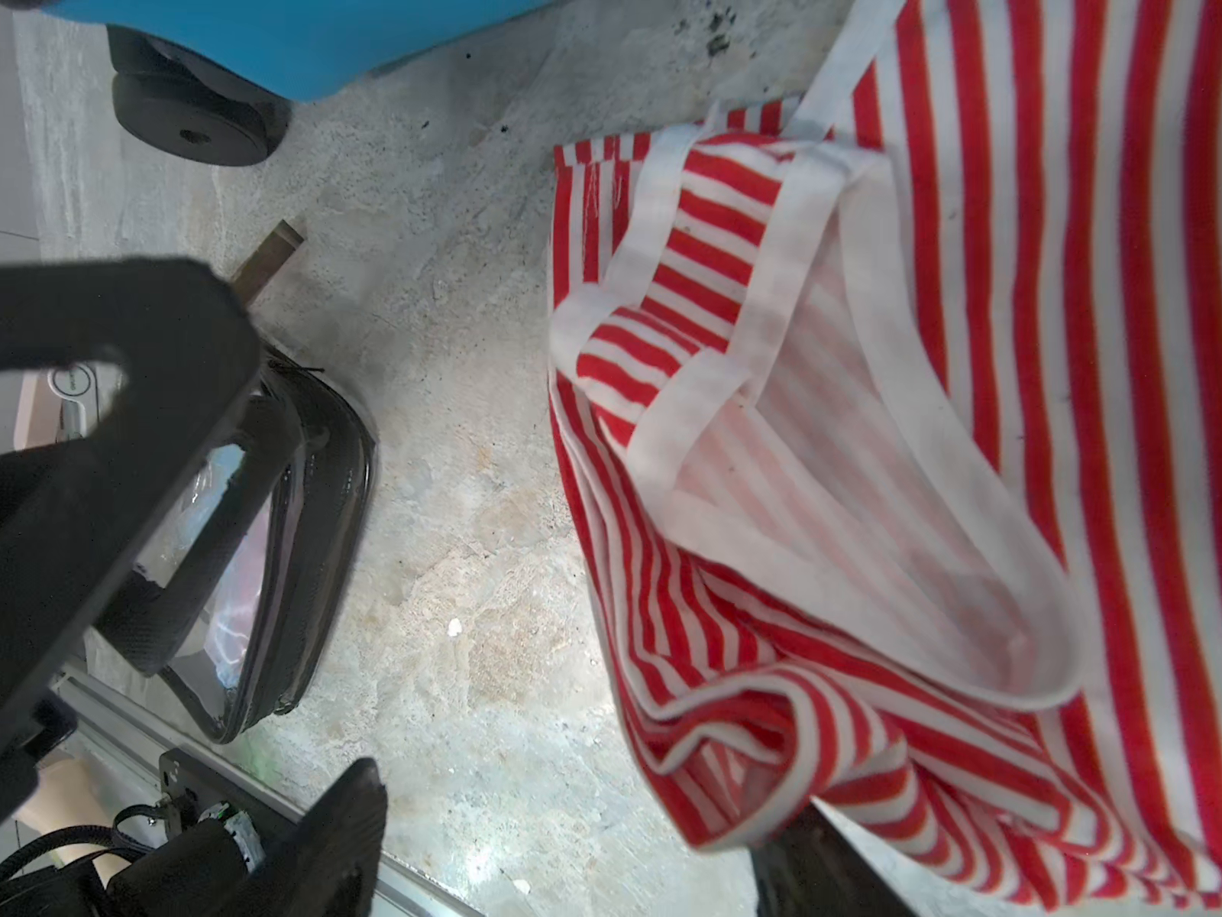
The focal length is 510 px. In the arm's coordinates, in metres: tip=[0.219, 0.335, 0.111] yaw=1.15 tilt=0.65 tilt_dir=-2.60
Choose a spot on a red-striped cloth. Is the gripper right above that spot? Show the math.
Red-striped cloth: at (1094, 138)
Where the gripper would land: (632, 690)
Gap right in the image ≈ 0.086 m
Gap up in the image ≈ 0.121 m
Image right, in the arm's axes = (cos(yaw), sin(yaw)) = (cos(1.15), sin(1.15)) = (0.408, 0.913)
Image up, in the arm's axes = (-sin(yaw), cos(yaw)) = (-0.913, 0.408)
Move = gap right × image right + gap up × image up = 0.086 × (0.408, 0.913) + 0.121 × (-0.913, 0.408) = (-0.075, 0.128) m
Goal = tip + move = (0.219, 0.335) + (-0.075, 0.128) = (0.144, 0.463) m
Length of the move = √((-0.075)² + 0.128²) = 0.148 m
Lined up (within 0.02 m)? 0.148 ≥ 0.02, so no
